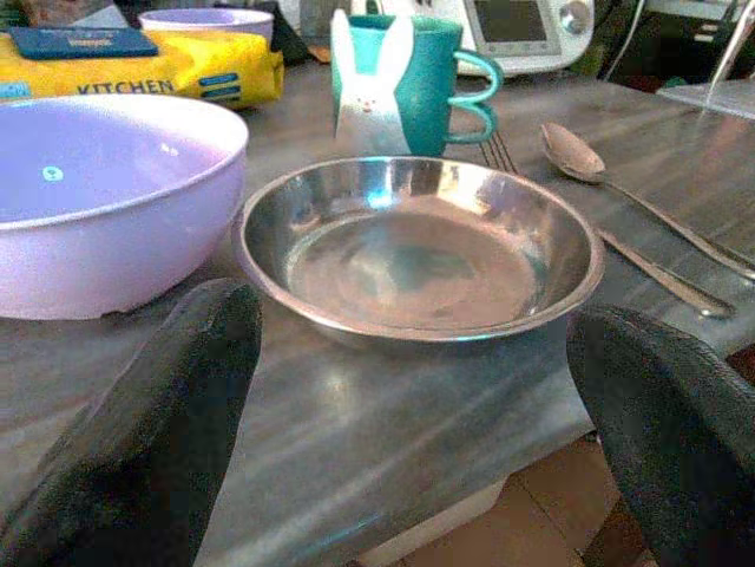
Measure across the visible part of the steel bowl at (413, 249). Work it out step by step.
Actual size ≈ 15.1 cm
Opposite edges: (235, 249), (603, 249)
Apparent size = 603 - 235 = 368 px
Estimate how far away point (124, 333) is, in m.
0.183
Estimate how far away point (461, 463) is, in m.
0.149
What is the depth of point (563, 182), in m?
0.318
